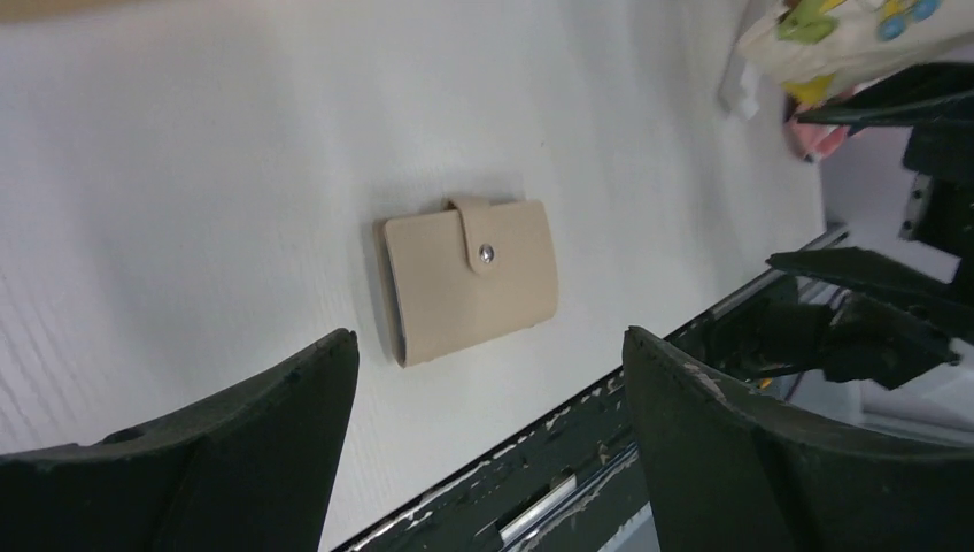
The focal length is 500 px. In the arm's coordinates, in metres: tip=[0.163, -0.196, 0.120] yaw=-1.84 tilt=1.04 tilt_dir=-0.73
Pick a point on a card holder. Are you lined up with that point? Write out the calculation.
Card holder: pixel (468, 270)
Going straight down, the gripper lands at: (348, 317)
Gap right in the image ≈ 0.060 m
Gap up in the image ≈ 0.022 m
Image right, in the arm's axes = (cos(yaw), sin(yaw)) = (cos(-1.84), sin(-1.84)) = (-0.266, -0.964)
Image up, in the arm's axes = (-sin(yaw), cos(yaw)) = (0.964, -0.266)
Move = gap right × image right + gap up × image up = 0.060 × (-0.266, -0.964) + 0.022 × (0.964, -0.266) = (0.005, -0.064) m
New position = tip + move = (0.163, -0.196) + (0.005, -0.064) = (0.168, -0.260) m
Length of the move = √(0.005² + (-0.064)²) = 0.064 m
Lined up (within 0.02 m)? 0.064 ≥ 0.02, so no
